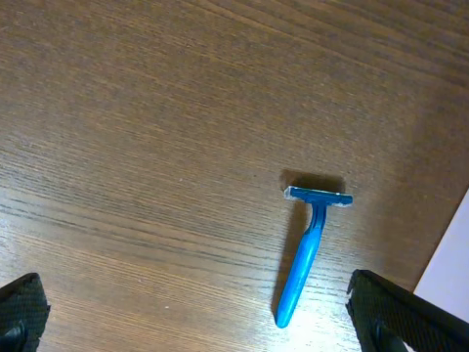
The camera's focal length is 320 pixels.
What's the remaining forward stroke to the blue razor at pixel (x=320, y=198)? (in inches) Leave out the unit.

4.2

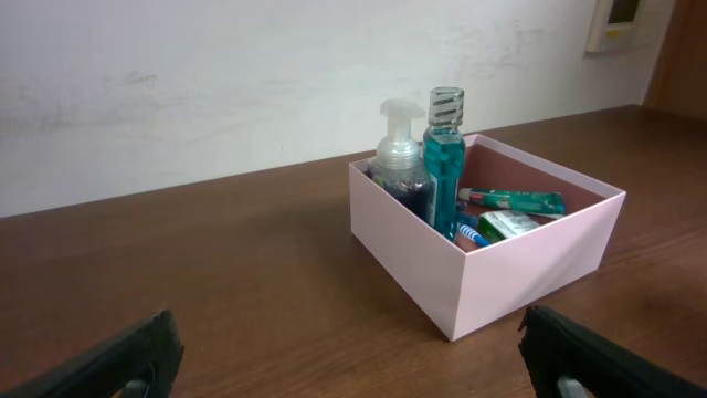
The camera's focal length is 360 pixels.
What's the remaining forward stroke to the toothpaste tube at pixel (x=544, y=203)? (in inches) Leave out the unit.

11.1

